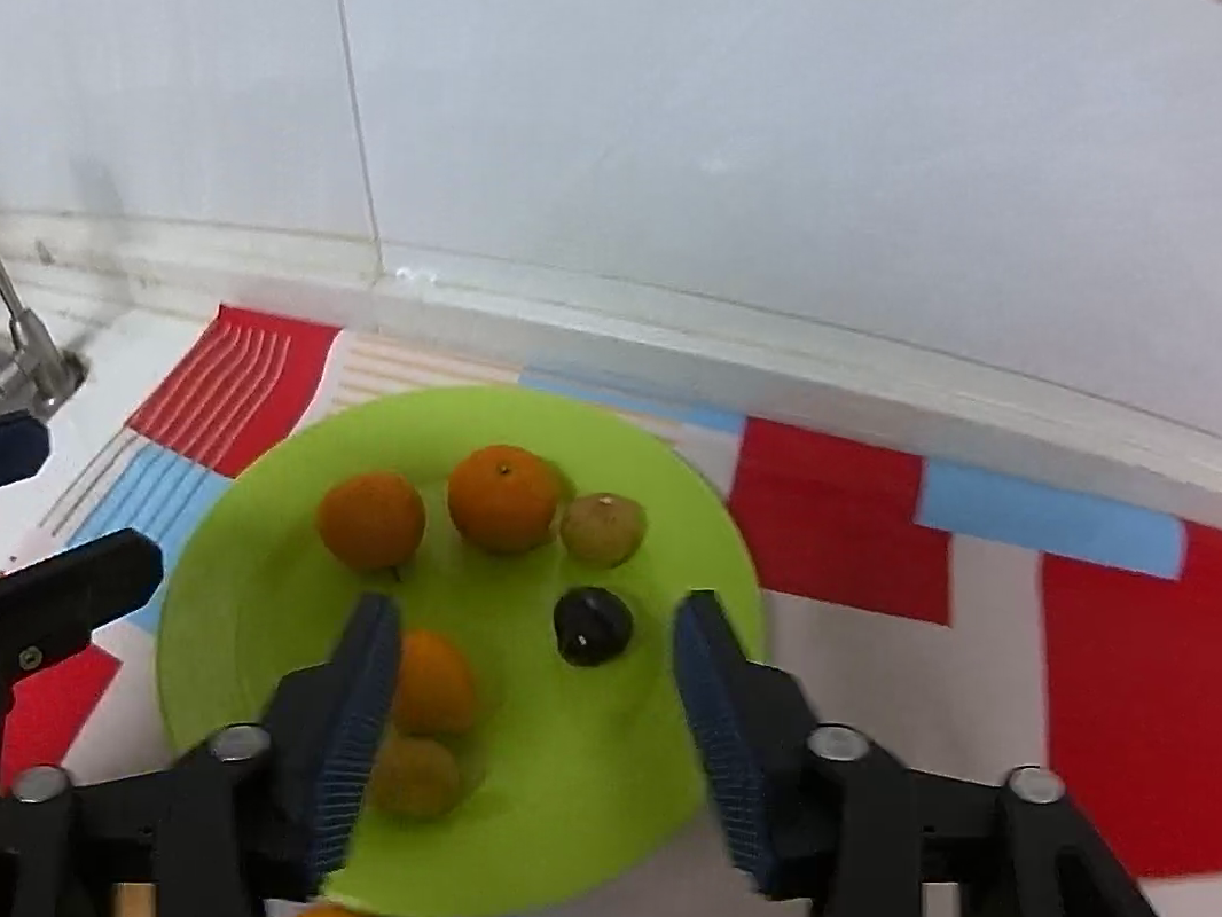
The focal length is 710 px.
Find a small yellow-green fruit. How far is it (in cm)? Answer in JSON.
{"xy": [604, 527], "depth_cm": 25.0}
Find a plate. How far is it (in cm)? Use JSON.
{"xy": [206, 640], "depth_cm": 22.8}
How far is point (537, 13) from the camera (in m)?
0.229
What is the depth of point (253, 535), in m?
0.262
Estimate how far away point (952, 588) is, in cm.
24.7
